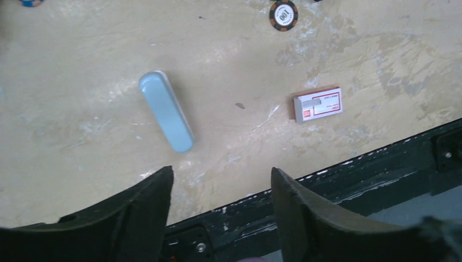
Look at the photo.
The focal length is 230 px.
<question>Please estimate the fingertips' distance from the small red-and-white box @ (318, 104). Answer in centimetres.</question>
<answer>About 24 cm straight-line.</answer>
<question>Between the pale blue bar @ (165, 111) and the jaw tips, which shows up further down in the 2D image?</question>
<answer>In the 2D image, the jaw tips appear further down.</answer>
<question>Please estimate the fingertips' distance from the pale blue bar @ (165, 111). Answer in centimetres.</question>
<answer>About 15 cm straight-line.</answer>
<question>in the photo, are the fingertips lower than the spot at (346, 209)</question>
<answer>No.</answer>
